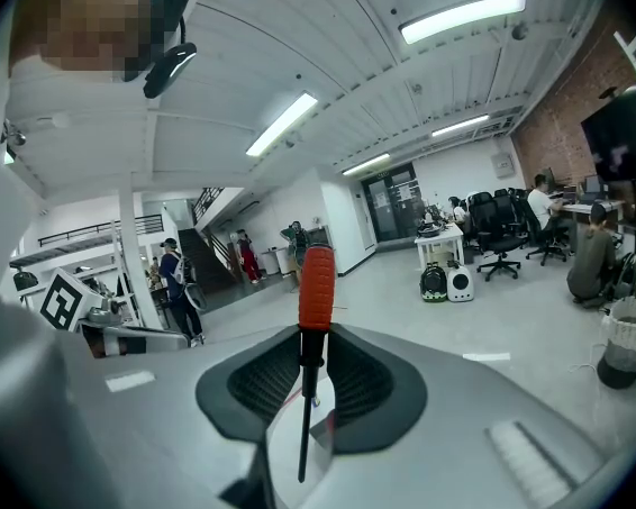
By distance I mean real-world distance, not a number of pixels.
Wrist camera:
**Question:** I want to know how far pixel (x=353, y=144) is from pixel (x=446, y=276).
**Answer:** 305 cm

**Question:** I'd like the distance from the camera to pixel (x=278, y=209).
**Answer:** 452 cm

**Question:** Checking: how far is pixel (x=336, y=196) from my camera right now?
**Answer:** 407 cm

**Question:** what is distance of pixel (x=338, y=165) to the camera
**Answer:** 397 cm

**Question:** Which of pixel (x=353, y=144) and pixel (x=446, y=276) is at the greater distance from the camera?
**Answer:** pixel (x=353, y=144)

